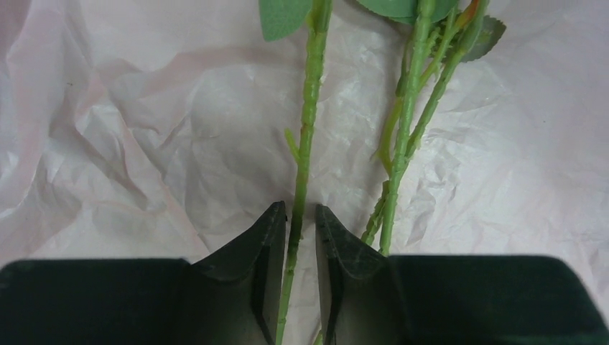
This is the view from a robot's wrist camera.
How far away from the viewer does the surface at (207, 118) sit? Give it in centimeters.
13.7 centimeters.
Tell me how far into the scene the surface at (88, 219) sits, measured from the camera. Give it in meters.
0.135 meters.
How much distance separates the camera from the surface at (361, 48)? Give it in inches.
5.2 inches.
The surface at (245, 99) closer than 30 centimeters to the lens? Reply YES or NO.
YES.
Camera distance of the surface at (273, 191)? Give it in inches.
5.8 inches.
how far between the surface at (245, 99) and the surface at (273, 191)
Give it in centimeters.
4.4 centimeters.
